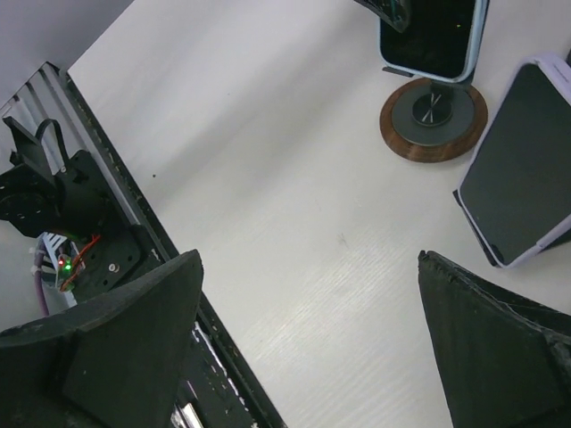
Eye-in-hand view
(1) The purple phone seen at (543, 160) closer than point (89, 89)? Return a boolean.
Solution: true
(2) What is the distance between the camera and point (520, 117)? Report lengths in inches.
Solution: 7.7 in
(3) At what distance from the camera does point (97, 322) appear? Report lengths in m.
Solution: 0.083 m
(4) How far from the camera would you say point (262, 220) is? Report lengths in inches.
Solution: 15.5 in
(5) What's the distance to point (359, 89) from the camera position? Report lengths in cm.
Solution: 38.8 cm
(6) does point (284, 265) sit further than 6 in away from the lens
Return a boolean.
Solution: true
